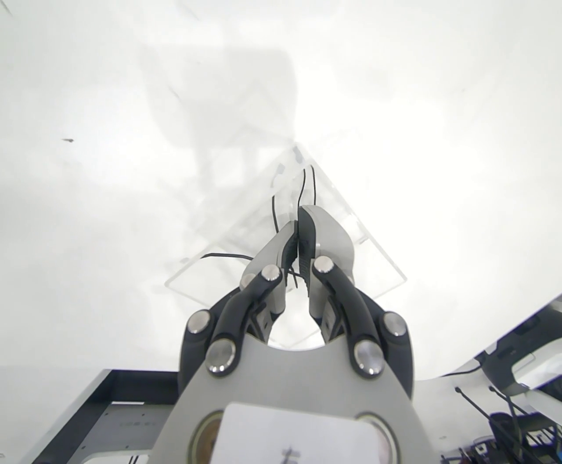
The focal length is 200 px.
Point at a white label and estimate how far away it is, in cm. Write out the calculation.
Pixel: (252, 434)
Opposite edges: (218, 433), (376, 433)
Span in pixels = 376 - 218 = 158 px
Actual span ≈ 3.4 cm
Distance from the camera = focal length * actual span / span in pixels = 200 * 3.4 / 158 = 4.3 cm
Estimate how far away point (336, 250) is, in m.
0.094
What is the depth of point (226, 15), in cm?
8.0
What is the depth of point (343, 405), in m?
0.047
